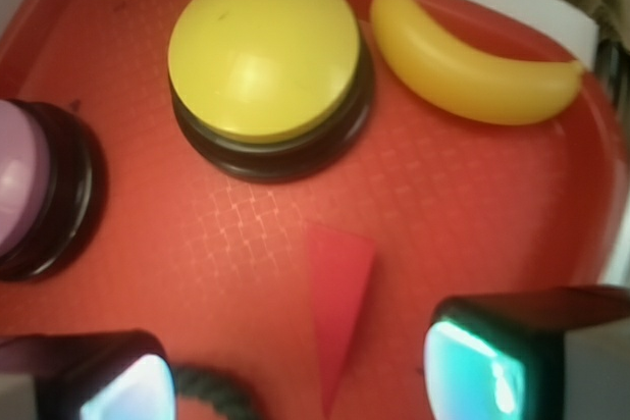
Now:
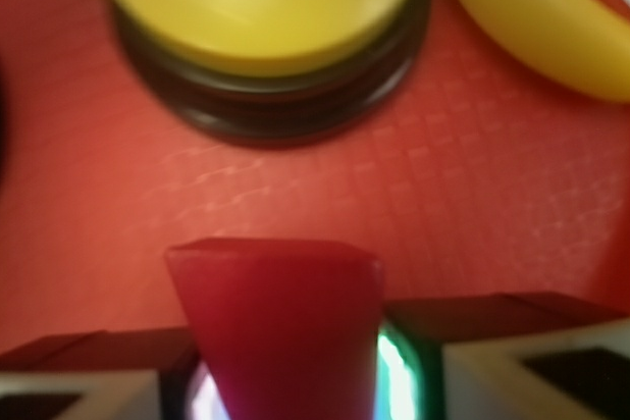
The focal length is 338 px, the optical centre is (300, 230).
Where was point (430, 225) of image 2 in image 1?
[389, 226]
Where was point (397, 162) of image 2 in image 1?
[362, 186]
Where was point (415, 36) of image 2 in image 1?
[363, 104]
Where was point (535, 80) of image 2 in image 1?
[460, 118]
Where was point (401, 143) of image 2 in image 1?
[364, 172]
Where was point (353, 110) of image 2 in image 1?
[326, 155]
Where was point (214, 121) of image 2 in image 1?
[240, 170]
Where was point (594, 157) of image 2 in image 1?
[514, 168]
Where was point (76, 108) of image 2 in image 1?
[152, 167]
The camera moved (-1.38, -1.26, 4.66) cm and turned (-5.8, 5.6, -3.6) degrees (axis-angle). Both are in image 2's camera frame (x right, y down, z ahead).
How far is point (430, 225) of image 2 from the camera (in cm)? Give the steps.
In image 1: (389, 226)
Lens distortion: small
Without the rotation = (389, 226) rotated by (5.8, -5.6, 3.6) degrees = (356, 197)
Disparity in x = 356 - 430 = -74 px
Pixels from centre = 356 - 300 = 56 px
Depth = (focal length · move right - pixels from centre · move ahead) / disparity = (338 · (-1.38) - 56 · 4.66) / (-74) = (-466.44 - 260.96) / (-74) = -727.4 / (-74) = 9.8 cm
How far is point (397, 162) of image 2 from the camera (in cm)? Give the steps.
In image 1: (362, 186)
Lens distortion: small
Without the rotation = (362, 186) rotated by (5.8, -5.6, 3.6) degrees = (333, 154)
Disparity in x = 333 - 397 = -64 px
Pixels from centre = 333 - 300 = 33 px
Depth = (focal length · move right - pixels from centre · move ahead) / disparity = (338 · (-1.38) - 33 · 4.66) / (-64) = (-466.44 - 153.78) / (-64) = -620.22 / (-64) = 9.7 cm
